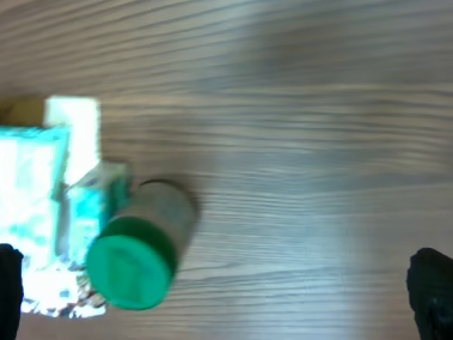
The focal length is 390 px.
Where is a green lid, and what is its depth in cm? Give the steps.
Position in the image: (129, 265)
Edge pixels: (100, 236), (165, 294)
Apparent size = √((165 − 100)² + (294 − 236)²) = 87 px
Physical size ≈ 6.1 cm
Distance = focal length × physical size ÷ apparent size = 390 × 6.1 ÷ 87 = 27.3 cm
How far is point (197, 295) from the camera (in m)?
0.376
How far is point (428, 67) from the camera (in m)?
0.269
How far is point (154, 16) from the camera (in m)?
0.295
